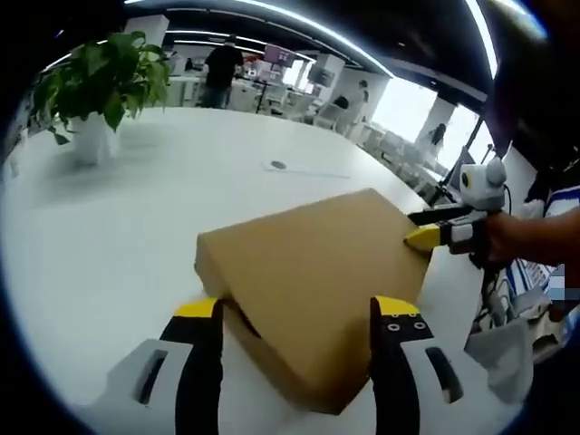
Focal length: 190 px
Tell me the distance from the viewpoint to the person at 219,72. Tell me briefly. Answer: Relative to the camera, the person at 219,72 sits at a depth of 1.853 m.
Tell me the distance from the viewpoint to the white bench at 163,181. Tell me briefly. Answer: Relative to the camera, the white bench at 163,181 sits at a depth of 0.285 m.
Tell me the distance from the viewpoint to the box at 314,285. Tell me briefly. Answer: Relative to the camera, the box at 314,285 sits at a depth of 0.125 m.
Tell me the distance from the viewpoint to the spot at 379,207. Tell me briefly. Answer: Relative to the camera, the spot at 379,207 sits at a depth of 0.268 m.
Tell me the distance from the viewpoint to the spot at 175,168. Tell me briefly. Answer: Relative to the camera, the spot at 175,168 sits at a depth of 0.325 m.
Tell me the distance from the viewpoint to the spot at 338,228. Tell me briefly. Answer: Relative to the camera, the spot at 338,228 sits at a depth of 0.187 m.
